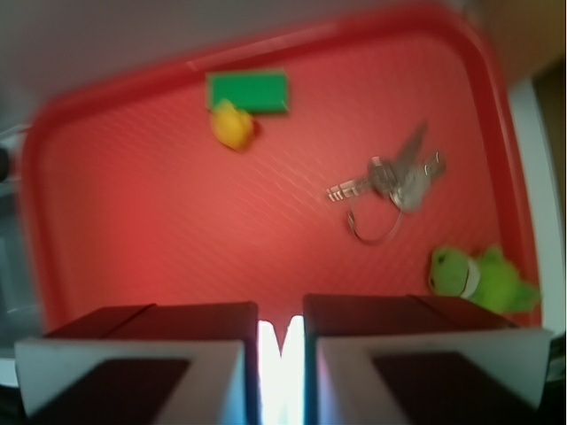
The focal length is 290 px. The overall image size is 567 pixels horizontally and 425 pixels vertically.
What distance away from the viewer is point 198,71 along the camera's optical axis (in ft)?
0.764

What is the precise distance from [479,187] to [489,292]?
0.263 feet

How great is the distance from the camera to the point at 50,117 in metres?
0.252

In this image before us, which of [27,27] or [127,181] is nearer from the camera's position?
[27,27]

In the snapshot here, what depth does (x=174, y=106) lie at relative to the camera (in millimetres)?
245

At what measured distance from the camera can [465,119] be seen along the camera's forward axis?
218mm

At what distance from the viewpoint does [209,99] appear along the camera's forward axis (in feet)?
0.736

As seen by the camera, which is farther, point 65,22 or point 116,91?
point 116,91

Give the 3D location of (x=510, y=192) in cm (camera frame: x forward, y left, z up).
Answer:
(20.4, -17.9, 1.8)

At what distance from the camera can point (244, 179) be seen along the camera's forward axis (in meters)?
0.237

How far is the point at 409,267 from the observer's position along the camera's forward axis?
8.77 inches

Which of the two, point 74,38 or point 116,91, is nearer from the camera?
point 74,38

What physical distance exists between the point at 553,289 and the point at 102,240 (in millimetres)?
385

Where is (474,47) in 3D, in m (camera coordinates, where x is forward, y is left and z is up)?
(0.205, -0.156, 0.129)

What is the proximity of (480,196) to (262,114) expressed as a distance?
7.15 inches

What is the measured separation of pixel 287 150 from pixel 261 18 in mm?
98

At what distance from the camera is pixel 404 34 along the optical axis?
0.720ft

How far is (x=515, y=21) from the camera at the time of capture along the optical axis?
0.168 m

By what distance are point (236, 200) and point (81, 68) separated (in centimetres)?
16.6

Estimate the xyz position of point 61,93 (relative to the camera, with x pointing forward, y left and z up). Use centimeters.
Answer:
(24.7, 18.7, 11.1)

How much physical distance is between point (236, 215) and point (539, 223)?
9.72 inches
